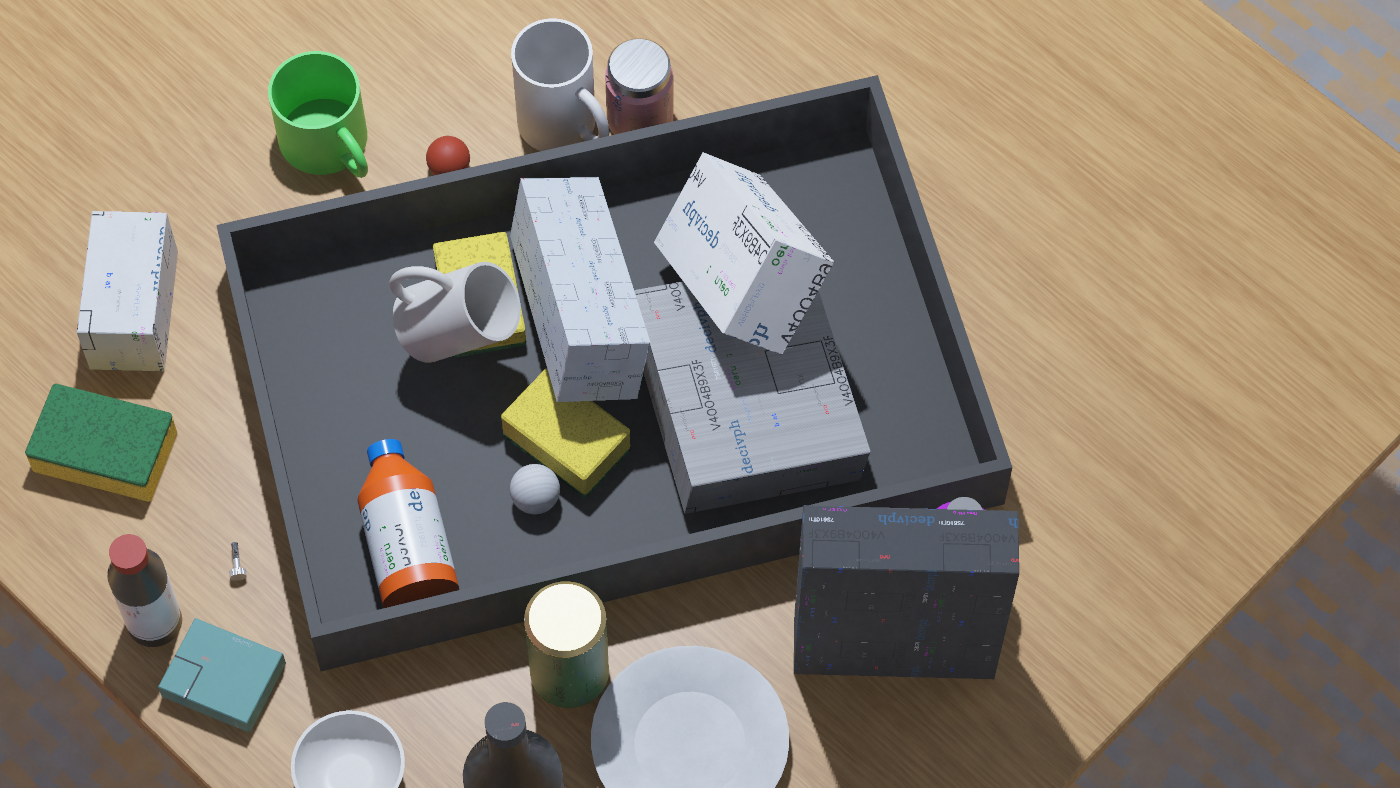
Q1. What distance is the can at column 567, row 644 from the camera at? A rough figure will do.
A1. 2.6m.

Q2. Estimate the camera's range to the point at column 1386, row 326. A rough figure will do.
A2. 2.8m.

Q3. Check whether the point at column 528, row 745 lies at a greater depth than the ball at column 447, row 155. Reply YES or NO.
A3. NO.

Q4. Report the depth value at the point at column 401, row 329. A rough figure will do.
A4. 2.7m.

